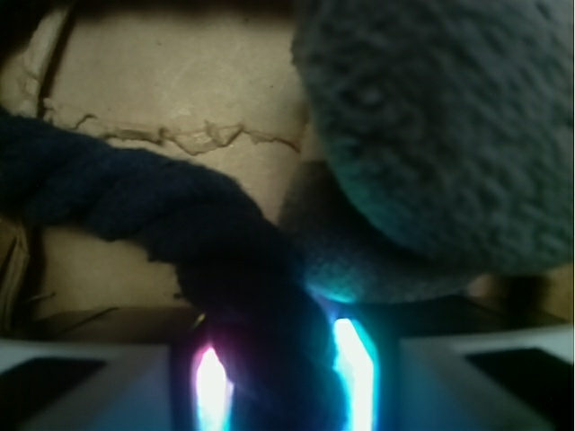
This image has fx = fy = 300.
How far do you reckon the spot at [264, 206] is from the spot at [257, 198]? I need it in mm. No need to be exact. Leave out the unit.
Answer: 2
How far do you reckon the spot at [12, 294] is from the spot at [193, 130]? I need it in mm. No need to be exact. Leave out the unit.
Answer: 47
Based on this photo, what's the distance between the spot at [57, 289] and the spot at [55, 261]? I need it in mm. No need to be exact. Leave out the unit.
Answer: 6
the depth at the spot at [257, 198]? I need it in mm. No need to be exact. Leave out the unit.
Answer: 58
